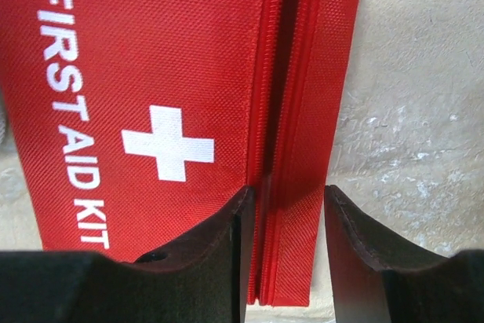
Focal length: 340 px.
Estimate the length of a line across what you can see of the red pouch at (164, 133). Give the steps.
Real size ≈ 13.0 cm
Edges: (14, 133), (333, 133)
Apparent size = 333 - 14 = 319 px
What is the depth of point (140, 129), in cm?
13.4
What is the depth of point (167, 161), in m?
0.141
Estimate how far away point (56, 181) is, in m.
0.144
